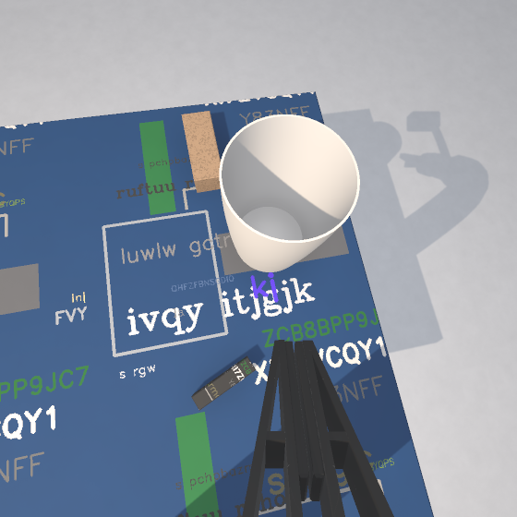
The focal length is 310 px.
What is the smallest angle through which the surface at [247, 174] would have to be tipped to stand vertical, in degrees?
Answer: 4
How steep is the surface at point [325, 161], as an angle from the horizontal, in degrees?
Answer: 88
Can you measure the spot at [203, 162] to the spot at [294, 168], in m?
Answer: 0.110
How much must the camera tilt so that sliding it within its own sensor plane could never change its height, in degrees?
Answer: 15
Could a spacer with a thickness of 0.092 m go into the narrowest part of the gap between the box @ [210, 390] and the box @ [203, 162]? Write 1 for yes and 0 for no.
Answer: 1
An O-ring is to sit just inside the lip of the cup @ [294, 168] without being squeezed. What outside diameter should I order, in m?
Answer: 0.096
